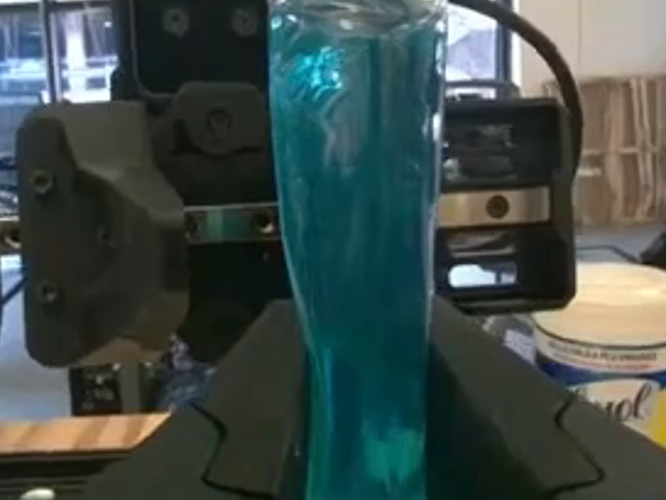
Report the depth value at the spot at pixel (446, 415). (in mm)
82 mm, roughly.
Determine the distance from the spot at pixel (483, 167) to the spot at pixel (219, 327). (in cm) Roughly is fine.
About 8 cm apart.
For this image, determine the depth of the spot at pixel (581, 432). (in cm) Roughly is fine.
About 7 cm.
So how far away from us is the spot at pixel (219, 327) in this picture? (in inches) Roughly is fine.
About 8 in.
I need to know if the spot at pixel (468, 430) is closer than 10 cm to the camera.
yes
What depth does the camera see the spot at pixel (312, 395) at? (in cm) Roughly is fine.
The depth is 9 cm.
